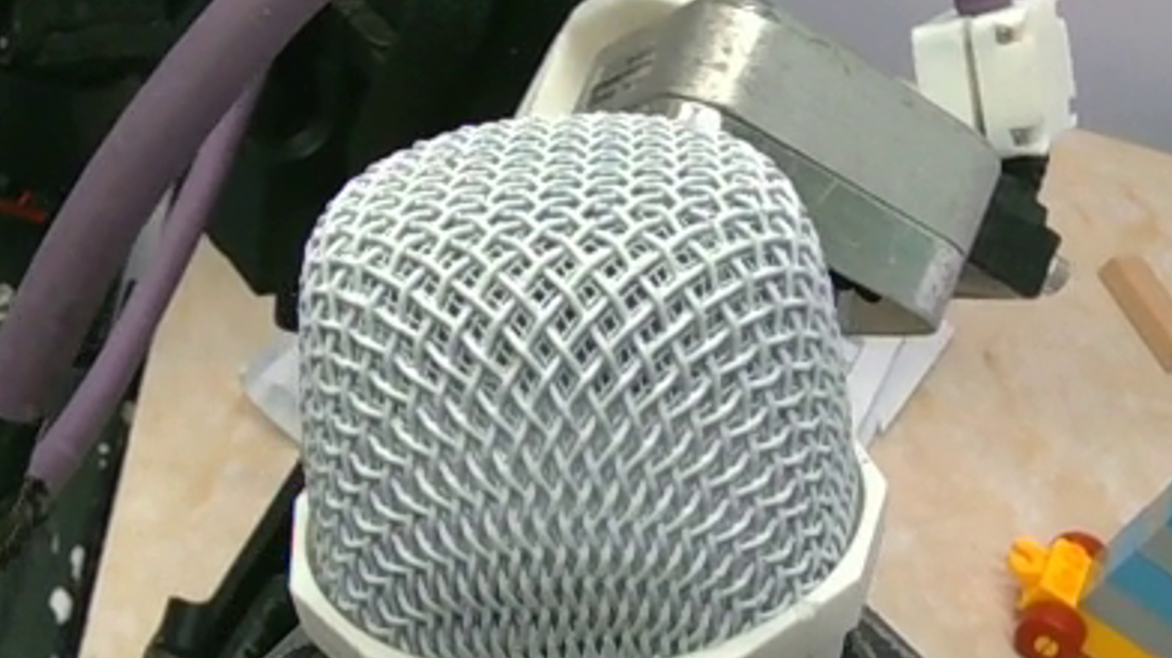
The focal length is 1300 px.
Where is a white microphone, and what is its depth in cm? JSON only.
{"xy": [584, 536], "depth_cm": 8.8}
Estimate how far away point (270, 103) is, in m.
0.269
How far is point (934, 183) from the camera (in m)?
0.144
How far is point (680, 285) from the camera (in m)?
0.089
